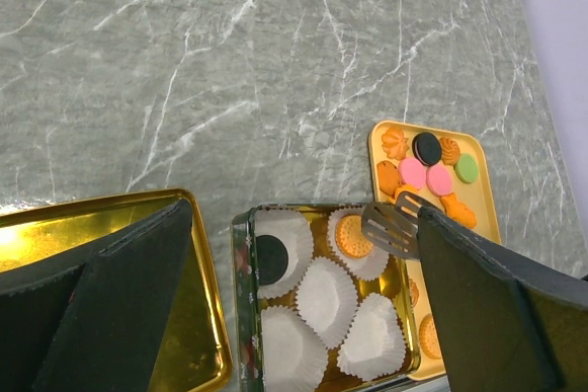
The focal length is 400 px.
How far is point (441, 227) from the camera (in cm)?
12.2
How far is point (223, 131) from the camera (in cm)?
40.4
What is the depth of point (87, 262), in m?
0.088
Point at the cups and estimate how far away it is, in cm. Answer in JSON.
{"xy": [325, 299], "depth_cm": 39.3}
